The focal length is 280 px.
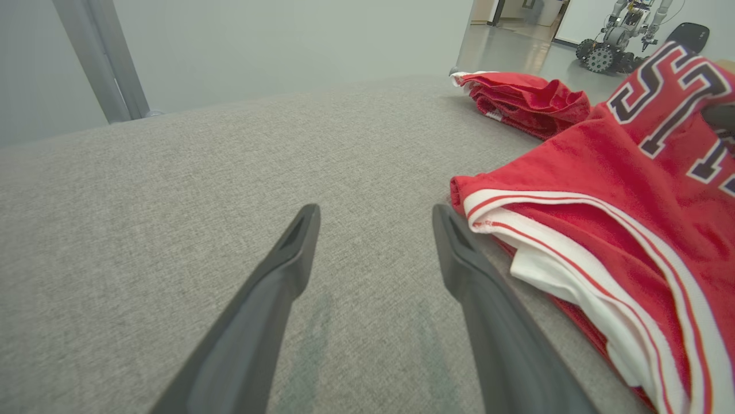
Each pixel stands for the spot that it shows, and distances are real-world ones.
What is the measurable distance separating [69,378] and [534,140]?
1.282 feet

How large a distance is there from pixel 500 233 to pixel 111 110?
654 millimetres

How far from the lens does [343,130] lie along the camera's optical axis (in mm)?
271

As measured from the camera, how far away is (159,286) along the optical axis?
0.127 m

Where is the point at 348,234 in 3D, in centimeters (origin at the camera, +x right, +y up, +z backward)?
(-1.2, -2.4, -16.7)

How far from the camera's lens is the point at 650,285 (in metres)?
0.140

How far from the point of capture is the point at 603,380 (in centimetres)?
13.0

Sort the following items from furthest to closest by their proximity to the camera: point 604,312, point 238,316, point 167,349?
1. point 604,312
2. point 167,349
3. point 238,316

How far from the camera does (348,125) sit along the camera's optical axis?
0.920ft

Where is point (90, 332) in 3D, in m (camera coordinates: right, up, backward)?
(-0.115, -0.057, -0.108)

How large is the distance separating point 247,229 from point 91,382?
88 millimetres

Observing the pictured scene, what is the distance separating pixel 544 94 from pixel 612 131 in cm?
11.7

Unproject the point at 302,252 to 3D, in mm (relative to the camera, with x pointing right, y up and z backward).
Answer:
(-19, -17, -81)

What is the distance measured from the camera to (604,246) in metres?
0.150

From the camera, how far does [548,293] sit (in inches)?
6.23

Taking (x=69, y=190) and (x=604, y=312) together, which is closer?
(x=604, y=312)

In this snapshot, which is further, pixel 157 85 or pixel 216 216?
pixel 157 85

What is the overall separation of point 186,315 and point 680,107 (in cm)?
29.9

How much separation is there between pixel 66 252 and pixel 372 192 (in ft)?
0.571

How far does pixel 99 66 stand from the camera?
441 millimetres

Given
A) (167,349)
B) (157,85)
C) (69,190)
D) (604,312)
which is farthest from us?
(157,85)

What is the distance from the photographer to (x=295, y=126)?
0.877ft

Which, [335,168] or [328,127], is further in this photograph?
[328,127]
